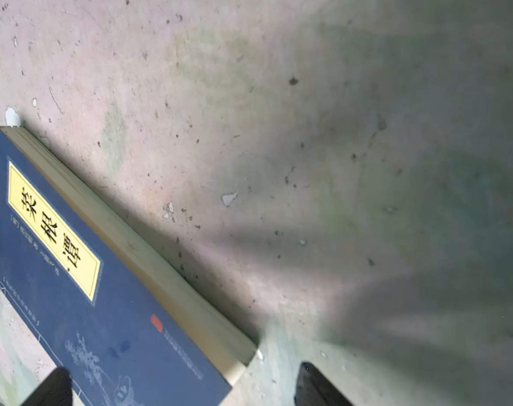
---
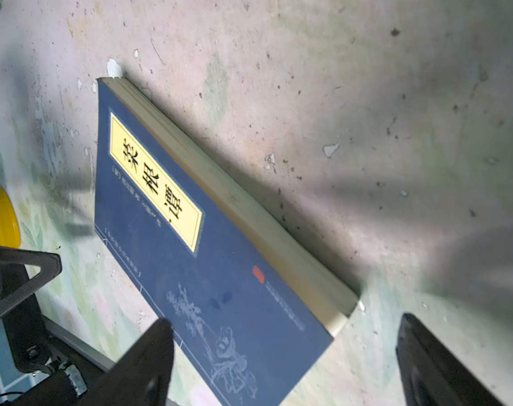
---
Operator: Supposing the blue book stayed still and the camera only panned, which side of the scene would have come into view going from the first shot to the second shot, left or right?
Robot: left
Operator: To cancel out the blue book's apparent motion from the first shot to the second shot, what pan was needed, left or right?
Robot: right
